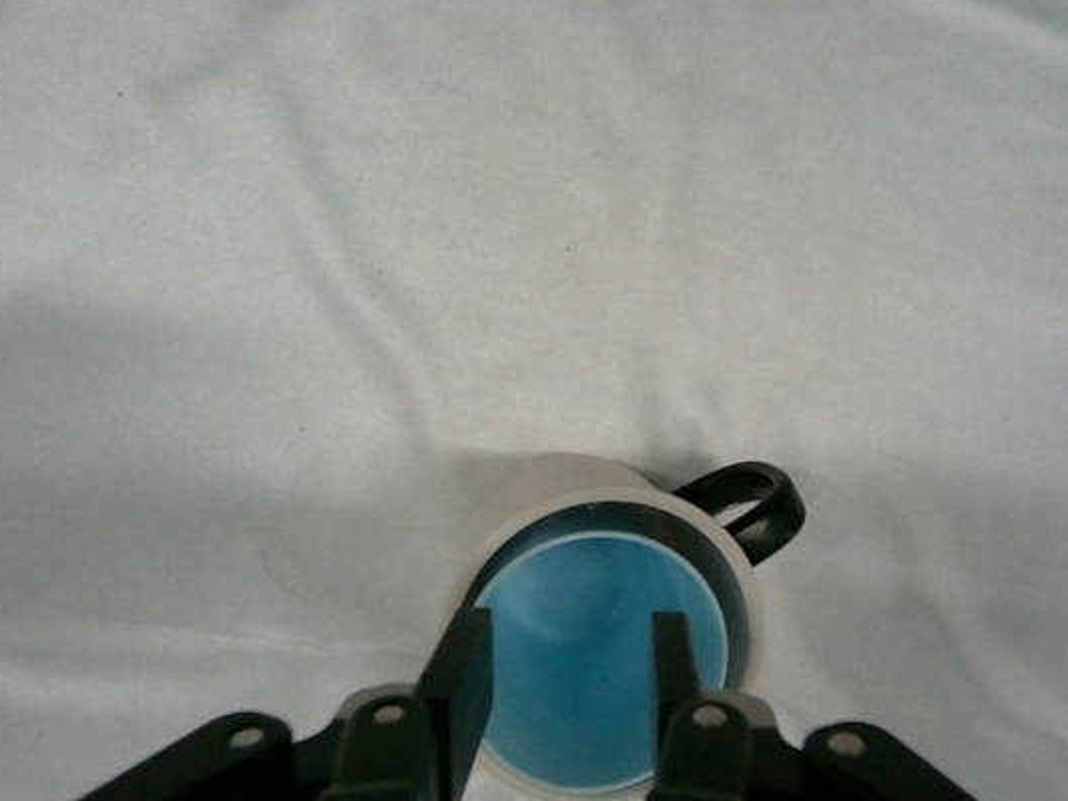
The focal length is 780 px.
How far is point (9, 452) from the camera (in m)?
0.265
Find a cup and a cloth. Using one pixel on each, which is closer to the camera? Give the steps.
Cup: pixel (593, 735), depth ~ 21.0 cm
Cloth: pixel (378, 197), depth ~ 28.0 cm
Depths: 21.0 < 28.0
Closer to the camera: cup
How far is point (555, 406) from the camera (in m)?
0.295
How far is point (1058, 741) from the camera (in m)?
0.340
